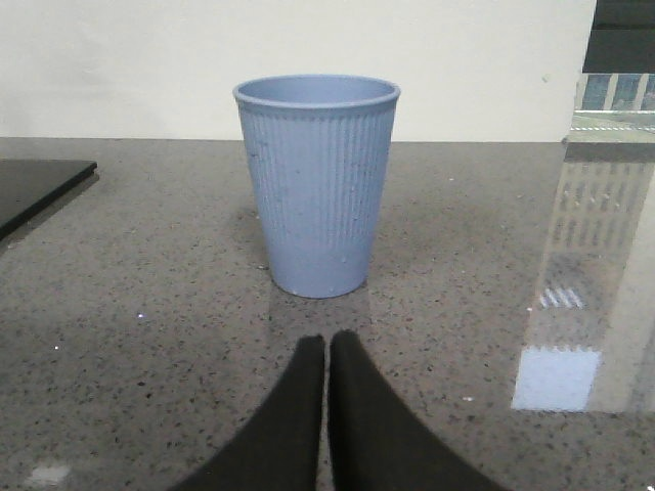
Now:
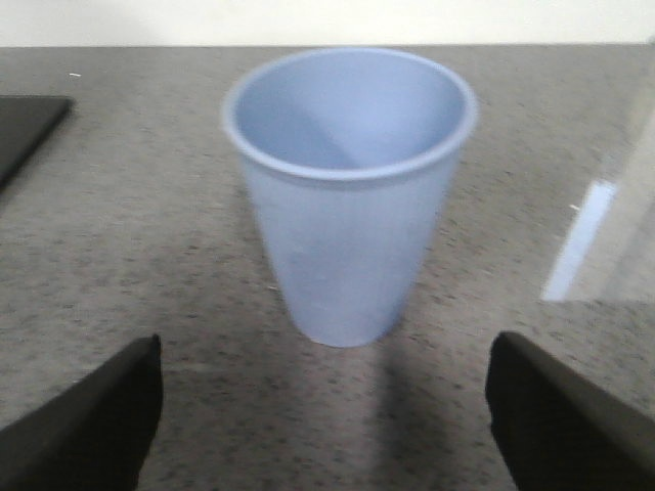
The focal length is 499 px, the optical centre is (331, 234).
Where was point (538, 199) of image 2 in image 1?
[474, 222]
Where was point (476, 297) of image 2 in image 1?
[424, 271]
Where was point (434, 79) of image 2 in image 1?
[379, 87]
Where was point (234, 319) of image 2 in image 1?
[228, 283]
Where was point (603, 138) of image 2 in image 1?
[524, 191]
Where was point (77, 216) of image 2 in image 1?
[97, 228]
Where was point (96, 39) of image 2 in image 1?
[118, 133]
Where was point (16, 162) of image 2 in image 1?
[48, 195]
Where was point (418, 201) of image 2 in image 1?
[367, 140]
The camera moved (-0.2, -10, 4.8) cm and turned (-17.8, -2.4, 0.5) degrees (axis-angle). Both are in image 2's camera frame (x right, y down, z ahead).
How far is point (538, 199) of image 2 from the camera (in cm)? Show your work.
In image 1: (474, 222)
Lens distortion: small
Corrected for the turn = (474, 222) rotated by (17.8, 2.4, -0.5) degrees = (505, 58)
Parallax in y = 58 - 199 = -141 px
Pixels from centre = 58 - 234 = -176 px
Depth = (focal length * move down - pixels from centre * move ahead) / parallax = (499 * (-10) - (-176) * 4.8) / (-141) = (-4990 - (-844.8)) / (-141) = -4145.2 / (-141) = 29.4 cm
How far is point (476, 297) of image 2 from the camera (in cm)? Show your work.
In image 1: (424, 271)
Lens distortion: small
Corrected for the turn = (424, 271) rotated by (17.8, 2.4, -0.5) degrees = (448, 112)
Parallax in y = 112 - 297 = -185 px
Pixels from centre = 112 - 234 = -122 px
Depth = (focal length * move down - pixels from centre * move ahead) / parallax = (499 * (-10) - (-122) * 4.8) / (-185) = (-4990 - (-585.6)) / (-185) = -4404.4 / (-185) = 23.8 cm
